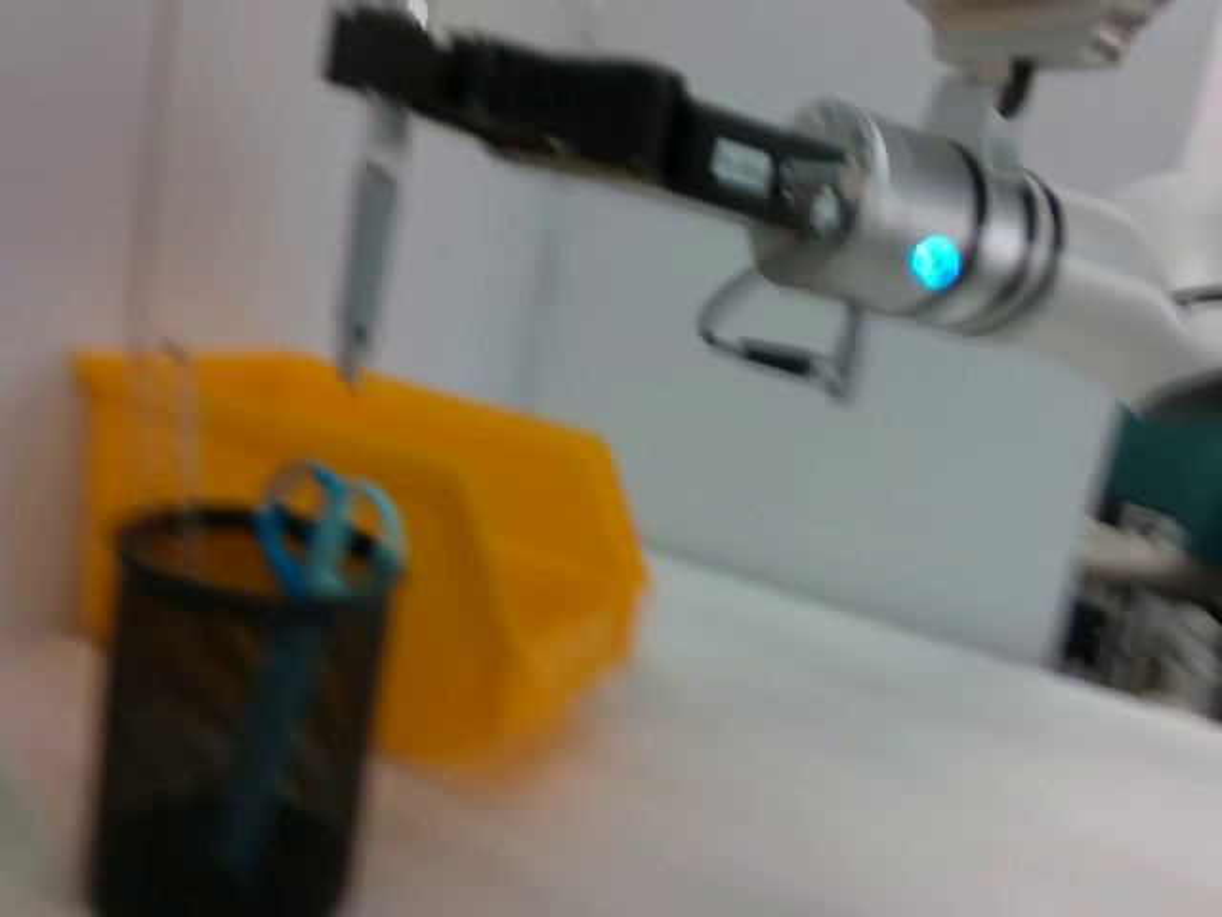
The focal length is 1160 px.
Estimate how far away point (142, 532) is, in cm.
34.4
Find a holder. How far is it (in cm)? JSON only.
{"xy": [230, 726], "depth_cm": 31.3}
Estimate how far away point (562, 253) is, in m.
0.852
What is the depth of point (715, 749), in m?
0.525
